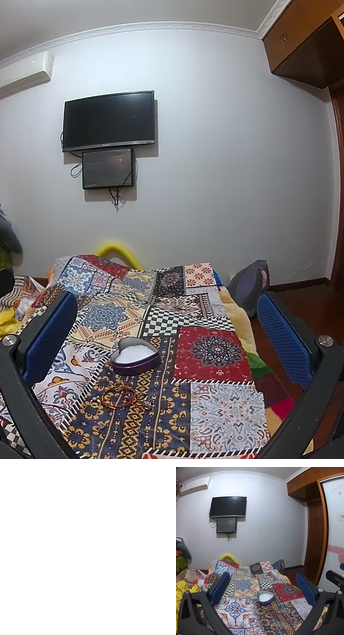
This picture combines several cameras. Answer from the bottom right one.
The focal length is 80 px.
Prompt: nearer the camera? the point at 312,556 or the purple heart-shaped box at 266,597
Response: The purple heart-shaped box at 266,597.

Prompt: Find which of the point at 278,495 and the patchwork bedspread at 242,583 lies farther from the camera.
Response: The point at 278,495.

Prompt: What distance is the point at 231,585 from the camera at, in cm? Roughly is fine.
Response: 47 centimeters.

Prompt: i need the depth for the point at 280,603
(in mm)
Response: 338 millimeters.

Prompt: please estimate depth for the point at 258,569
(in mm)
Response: 916 millimeters.

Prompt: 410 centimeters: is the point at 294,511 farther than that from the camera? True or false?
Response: False.

